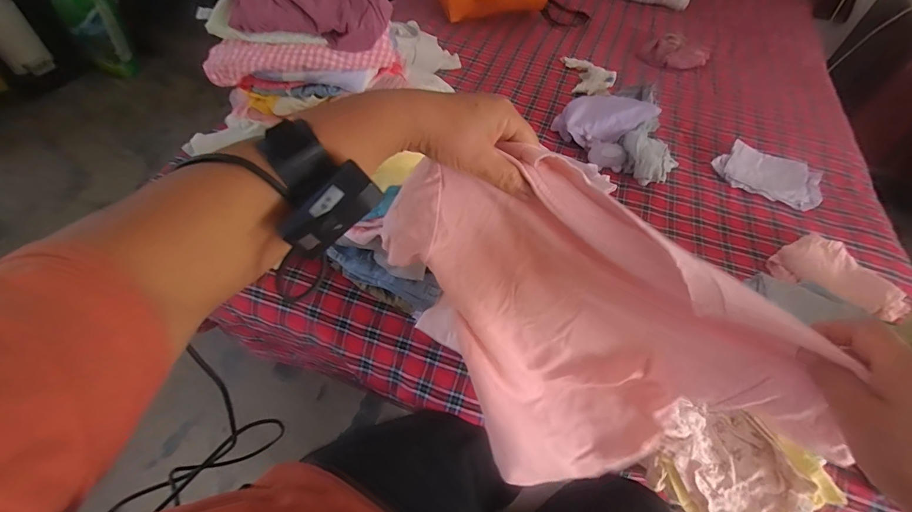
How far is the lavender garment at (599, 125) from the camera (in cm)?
91.1
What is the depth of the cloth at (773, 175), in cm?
87.5
